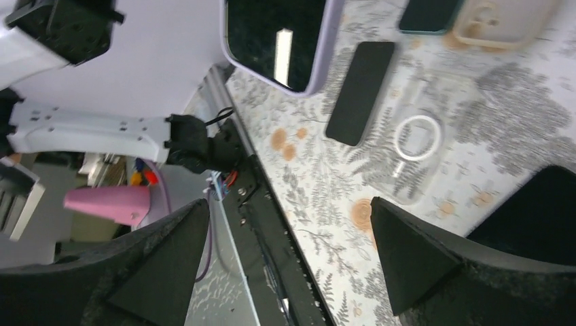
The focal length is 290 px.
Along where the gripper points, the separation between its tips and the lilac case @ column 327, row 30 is 0.047 meters.
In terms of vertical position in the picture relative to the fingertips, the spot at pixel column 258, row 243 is further down.
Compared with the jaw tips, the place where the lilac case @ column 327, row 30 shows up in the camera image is higher.
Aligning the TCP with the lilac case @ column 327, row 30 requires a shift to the right.
